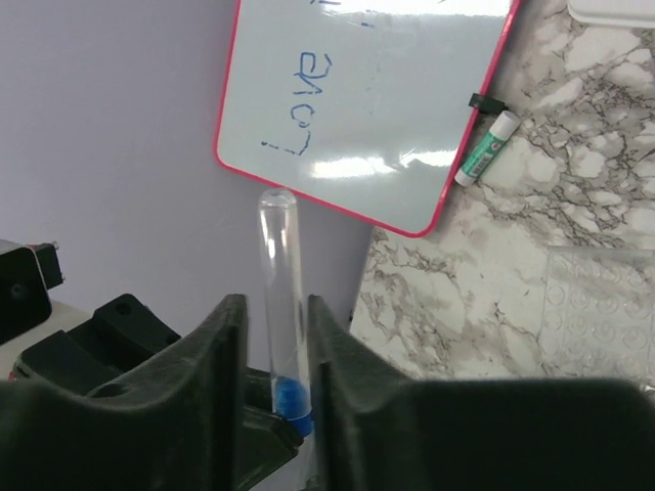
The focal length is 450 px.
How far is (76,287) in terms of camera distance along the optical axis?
565 millimetres

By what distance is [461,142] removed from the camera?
1.531 feet

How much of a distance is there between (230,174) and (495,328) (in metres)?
0.379

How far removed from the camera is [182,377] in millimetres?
77

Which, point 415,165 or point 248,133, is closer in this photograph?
point 415,165

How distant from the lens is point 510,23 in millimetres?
424

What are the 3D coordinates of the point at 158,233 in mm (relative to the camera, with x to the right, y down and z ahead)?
(-230, -16, 585)

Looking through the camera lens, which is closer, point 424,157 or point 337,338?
point 337,338

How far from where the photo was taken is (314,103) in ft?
1.681

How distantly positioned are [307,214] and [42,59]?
38.2 centimetres

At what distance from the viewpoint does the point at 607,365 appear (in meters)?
0.335

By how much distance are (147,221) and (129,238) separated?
0.034m

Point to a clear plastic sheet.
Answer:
(619, 307)

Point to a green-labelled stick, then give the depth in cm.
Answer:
[488, 145], 44.2 cm

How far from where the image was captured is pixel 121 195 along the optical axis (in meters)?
0.555

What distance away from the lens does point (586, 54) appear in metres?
0.379

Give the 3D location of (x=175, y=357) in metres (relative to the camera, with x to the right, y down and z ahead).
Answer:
(-0.031, 0.023, 0.089)

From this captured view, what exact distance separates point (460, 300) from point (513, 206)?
0.368 feet

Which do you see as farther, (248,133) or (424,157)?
(248,133)
